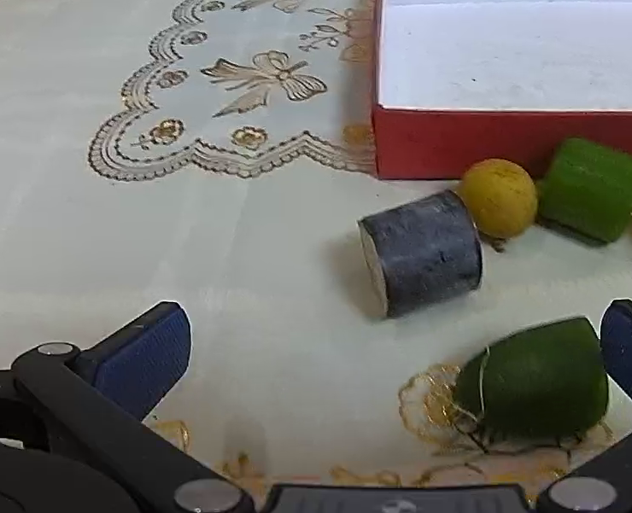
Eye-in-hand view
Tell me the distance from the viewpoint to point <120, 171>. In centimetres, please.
That's 28.4 centimetres.
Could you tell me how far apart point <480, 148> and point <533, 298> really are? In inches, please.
Straight line: 2.6 inches.
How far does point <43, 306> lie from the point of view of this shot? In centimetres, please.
It's about 22.6 centimetres away.
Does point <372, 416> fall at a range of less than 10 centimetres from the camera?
No.
